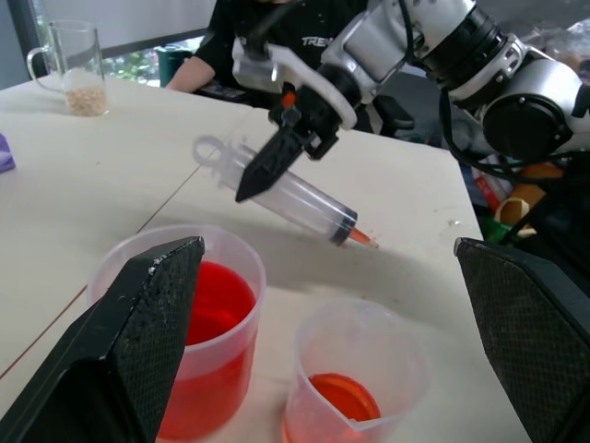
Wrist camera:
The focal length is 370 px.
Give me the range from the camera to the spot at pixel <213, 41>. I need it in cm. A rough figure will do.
105

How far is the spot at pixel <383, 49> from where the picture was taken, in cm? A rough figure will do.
28

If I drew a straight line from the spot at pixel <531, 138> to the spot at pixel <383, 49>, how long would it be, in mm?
137

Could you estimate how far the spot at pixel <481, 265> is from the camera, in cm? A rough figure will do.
9

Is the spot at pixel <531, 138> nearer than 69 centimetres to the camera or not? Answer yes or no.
yes

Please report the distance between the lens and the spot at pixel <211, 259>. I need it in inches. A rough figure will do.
9

